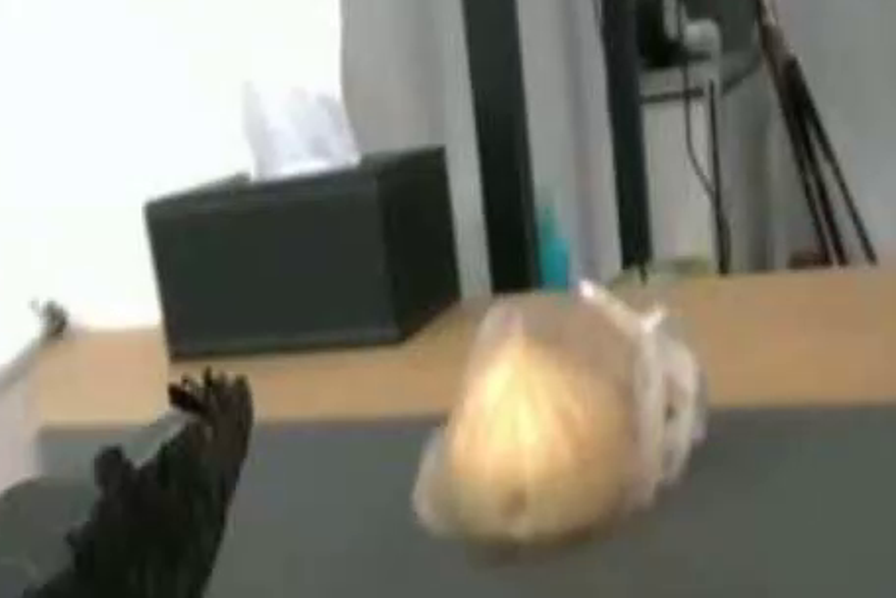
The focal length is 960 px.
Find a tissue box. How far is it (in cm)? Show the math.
Pixel: (307, 260)
Edge pixels: (158, 281), (452, 239)
Size in pixels = √((452 − 158)² + (281 − 239)²) = 297 px
Physical size ≈ 22.4 cm
Depth = focal length × physical size ÷ size in pixels = 960 × 22.4 ÷ 297 = 72.4 cm
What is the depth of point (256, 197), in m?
0.69
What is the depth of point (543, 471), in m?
0.38
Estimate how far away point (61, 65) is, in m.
0.87
